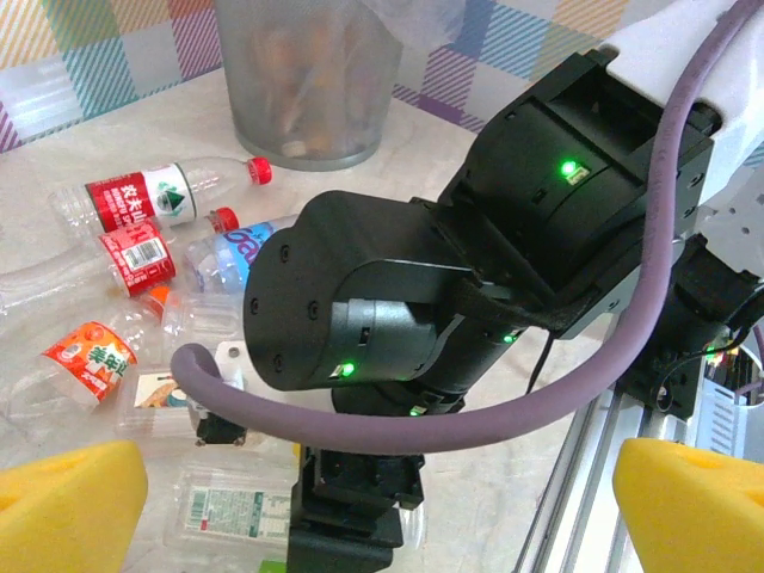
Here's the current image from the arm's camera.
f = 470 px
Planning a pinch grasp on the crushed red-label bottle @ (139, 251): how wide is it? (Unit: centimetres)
4.5 centimetres or so.
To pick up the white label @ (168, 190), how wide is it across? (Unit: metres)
Just about 0.040 metres.
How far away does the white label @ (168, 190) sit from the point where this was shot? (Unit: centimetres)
Around 47.8 centimetres.
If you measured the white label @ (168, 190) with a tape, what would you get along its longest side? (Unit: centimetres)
It measures roughly 5.9 centimetres.
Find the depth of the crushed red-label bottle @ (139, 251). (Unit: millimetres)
About 415 millimetres from the camera.
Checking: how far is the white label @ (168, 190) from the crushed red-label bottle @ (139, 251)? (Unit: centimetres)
I get 9.2 centimetres.
